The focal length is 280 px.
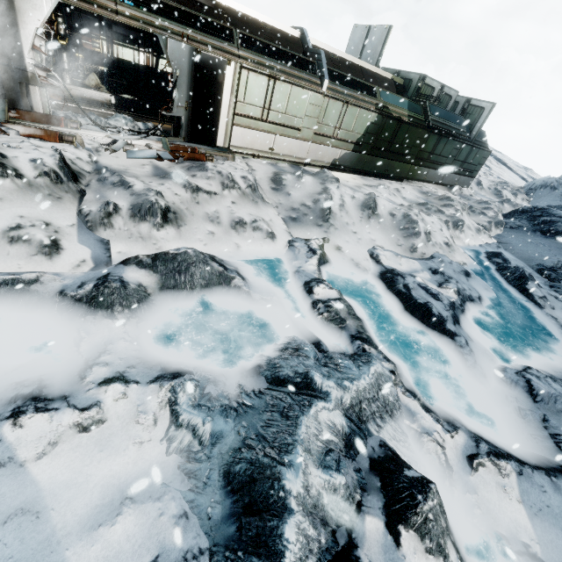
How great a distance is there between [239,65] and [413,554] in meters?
12.3

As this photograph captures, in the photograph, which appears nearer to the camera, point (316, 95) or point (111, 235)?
point (111, 235)

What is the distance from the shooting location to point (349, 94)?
12.3 m

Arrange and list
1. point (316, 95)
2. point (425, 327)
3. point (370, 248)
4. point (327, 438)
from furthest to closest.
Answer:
point (316, 95)
point (370, 248)
point (425, 327)
point (327, 438)

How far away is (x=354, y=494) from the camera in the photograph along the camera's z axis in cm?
317

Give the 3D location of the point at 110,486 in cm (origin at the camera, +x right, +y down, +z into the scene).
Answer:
(-175, 211, 288)

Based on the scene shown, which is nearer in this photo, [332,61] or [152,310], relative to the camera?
[152,310]

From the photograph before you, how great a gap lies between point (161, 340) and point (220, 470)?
2353mm

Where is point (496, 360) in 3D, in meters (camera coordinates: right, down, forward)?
(5.02, 1.85, 6.54)

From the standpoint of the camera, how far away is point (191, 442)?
3.36m

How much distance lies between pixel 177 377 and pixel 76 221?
164 inches

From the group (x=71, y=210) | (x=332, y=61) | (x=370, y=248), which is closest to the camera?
(x=71, y=210)

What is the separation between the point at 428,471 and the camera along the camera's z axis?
13.3 ft

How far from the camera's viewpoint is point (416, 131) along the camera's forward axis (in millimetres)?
14648

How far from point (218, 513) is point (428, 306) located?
20.2 feet

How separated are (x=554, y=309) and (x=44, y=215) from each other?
1477 centimetres

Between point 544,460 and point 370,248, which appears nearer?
point 544,460

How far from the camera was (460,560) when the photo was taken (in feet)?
10.0

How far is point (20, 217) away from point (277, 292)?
5.04m

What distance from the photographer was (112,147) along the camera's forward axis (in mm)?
7805

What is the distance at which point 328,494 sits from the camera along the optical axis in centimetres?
299

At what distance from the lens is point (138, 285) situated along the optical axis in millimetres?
5023

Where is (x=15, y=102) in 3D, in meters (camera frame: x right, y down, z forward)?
(-7.03, -4.73, 7.44)
